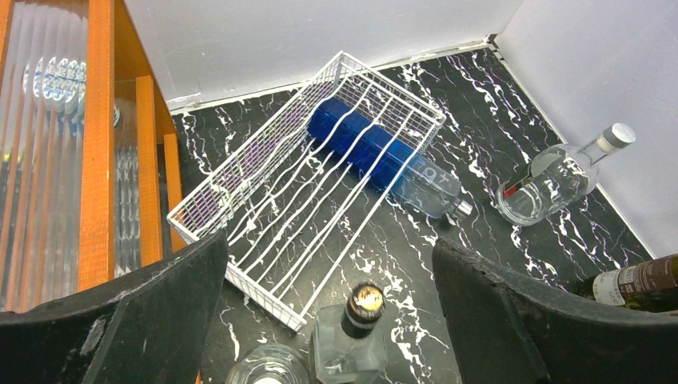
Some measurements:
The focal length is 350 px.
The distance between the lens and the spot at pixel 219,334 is 48.6 cm.
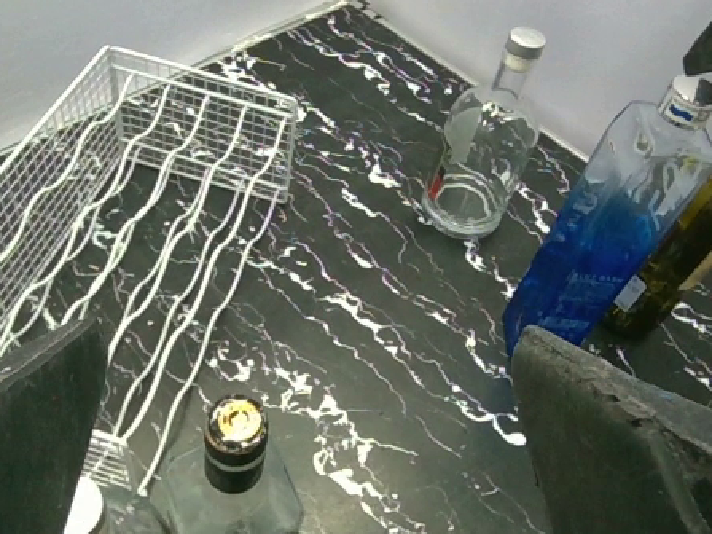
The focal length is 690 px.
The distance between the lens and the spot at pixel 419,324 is 69.7 cm.
